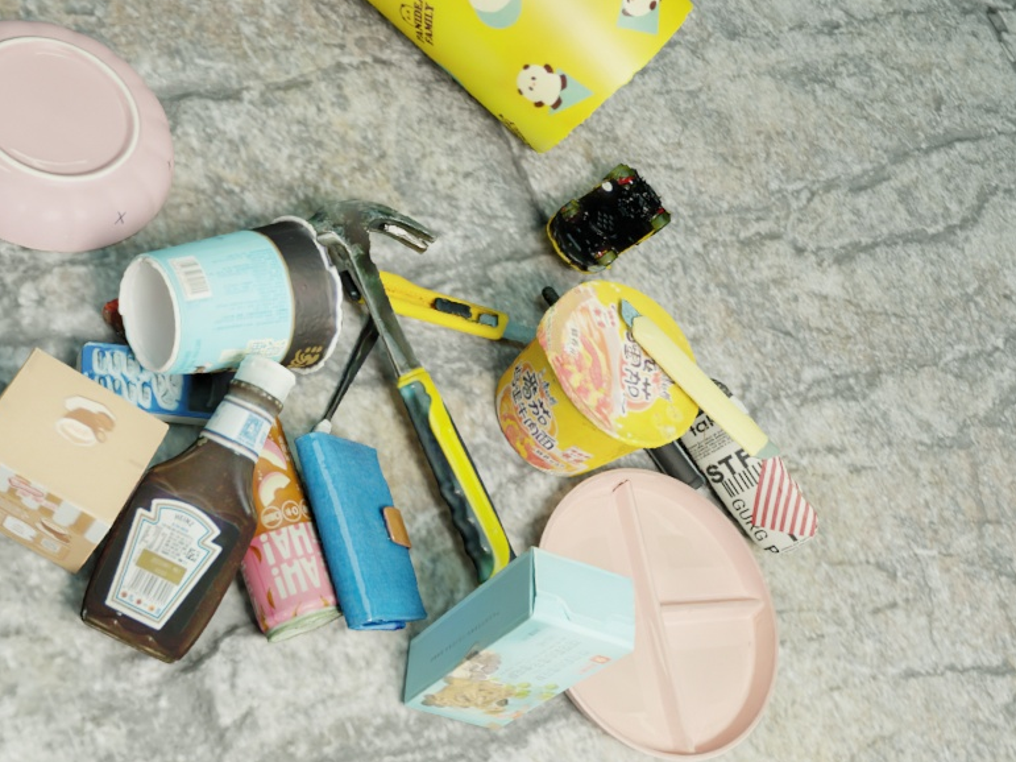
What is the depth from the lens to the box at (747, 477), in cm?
103.2
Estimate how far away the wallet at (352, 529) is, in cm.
81.9
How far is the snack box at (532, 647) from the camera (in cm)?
78.3
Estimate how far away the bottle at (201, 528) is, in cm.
75.7
